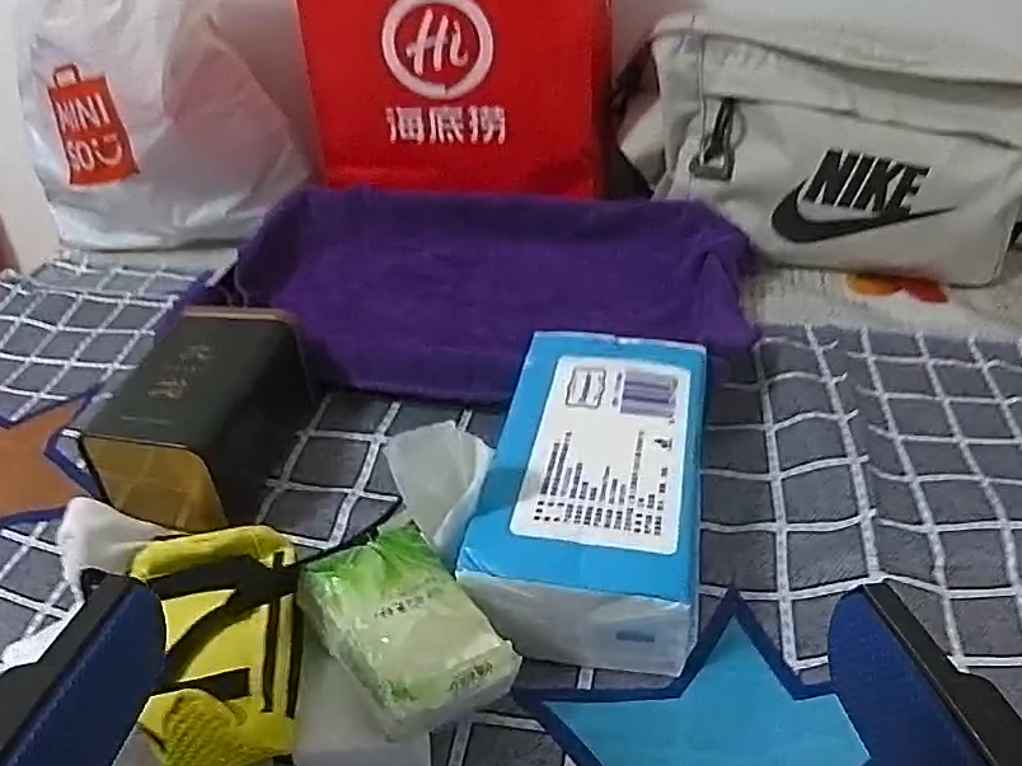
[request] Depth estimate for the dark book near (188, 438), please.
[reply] Approx. 13 inches.
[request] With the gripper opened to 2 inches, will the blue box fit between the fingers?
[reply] No.
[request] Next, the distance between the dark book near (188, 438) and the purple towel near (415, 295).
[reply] Approx. 9 inches.
